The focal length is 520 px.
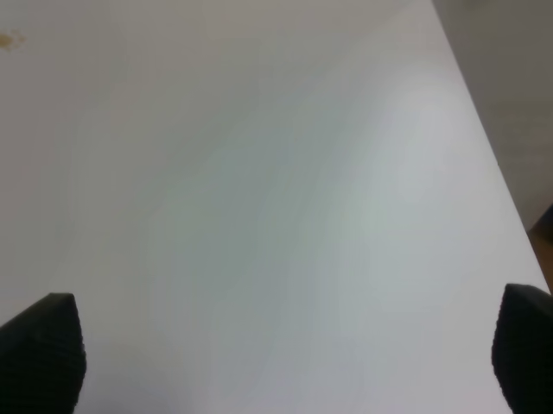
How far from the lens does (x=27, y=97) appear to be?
19.19 inches

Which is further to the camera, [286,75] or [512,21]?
[512,21]

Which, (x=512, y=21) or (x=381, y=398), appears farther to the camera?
(x=512, y=21)

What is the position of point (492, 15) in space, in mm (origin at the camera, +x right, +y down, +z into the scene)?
(674, -601, 1624)

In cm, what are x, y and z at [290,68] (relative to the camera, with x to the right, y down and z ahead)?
(1.7, -15.2, 55.9)

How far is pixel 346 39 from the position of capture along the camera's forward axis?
0.603 meters

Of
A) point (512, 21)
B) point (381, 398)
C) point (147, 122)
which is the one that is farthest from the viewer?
point (512, 21)

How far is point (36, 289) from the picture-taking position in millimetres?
372

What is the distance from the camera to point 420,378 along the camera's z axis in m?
0.353

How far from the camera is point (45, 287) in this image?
1.224ft

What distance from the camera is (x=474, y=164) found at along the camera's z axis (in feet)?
1.599

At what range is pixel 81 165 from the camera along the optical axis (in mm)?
446

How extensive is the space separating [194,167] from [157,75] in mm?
131

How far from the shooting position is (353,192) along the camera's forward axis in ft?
1.490

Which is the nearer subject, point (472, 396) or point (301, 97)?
point (472, 396)

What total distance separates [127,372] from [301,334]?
0.118 meters

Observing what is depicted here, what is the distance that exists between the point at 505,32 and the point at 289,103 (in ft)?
4.492

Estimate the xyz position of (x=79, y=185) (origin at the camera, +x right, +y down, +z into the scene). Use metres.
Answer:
(-0.161, -0.021, 0.433)

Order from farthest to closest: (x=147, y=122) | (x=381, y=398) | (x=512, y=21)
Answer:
(x=512, y=21) > (x=147, y=122) > (x=381, y=398)

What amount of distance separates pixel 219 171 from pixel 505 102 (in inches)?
53.06

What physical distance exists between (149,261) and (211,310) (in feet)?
0.204

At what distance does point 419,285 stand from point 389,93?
232 mm

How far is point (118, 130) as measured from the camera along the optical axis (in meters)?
0.475
